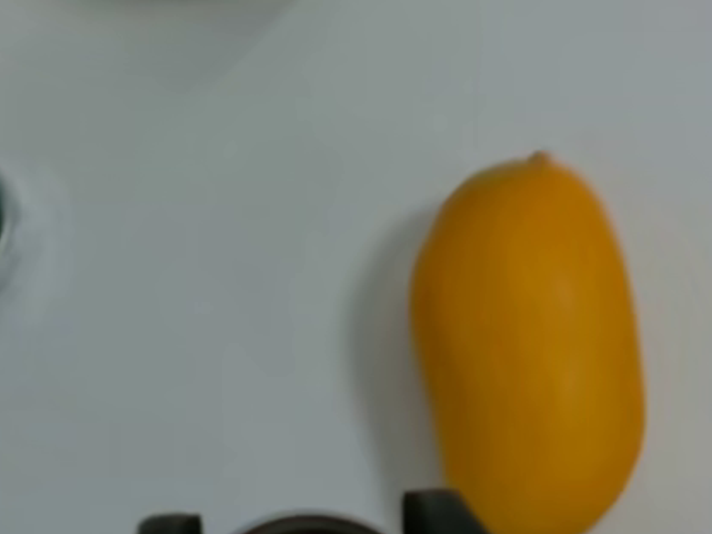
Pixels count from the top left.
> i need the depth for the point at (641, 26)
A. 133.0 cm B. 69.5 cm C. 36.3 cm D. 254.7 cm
C. 36.3 cm
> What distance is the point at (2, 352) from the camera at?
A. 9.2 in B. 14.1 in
B. 14.1 in
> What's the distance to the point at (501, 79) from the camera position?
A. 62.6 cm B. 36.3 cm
B. 36.3 cm
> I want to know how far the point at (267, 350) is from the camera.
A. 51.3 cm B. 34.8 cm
B. 34.8 cm
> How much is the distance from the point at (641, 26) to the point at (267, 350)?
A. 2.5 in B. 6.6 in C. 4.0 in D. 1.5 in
B. 6.6 in
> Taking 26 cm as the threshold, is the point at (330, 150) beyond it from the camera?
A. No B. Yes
B. Yes
